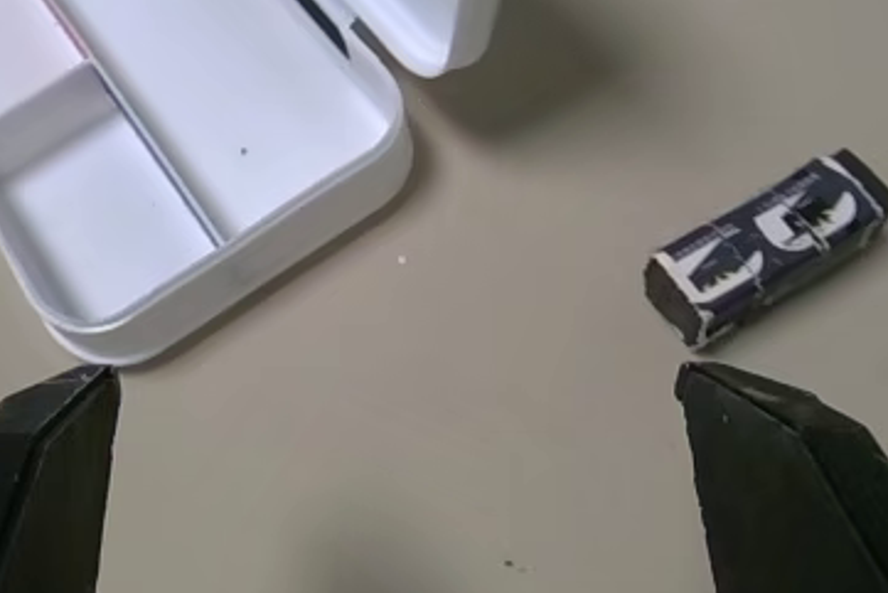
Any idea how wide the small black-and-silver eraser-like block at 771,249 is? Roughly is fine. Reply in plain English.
I'd estimate 2 centimeters.

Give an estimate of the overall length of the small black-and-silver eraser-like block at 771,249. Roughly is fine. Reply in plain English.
Estimated 5 centimeters.

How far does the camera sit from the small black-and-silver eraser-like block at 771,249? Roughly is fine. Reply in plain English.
Depth: 17 centimeters.

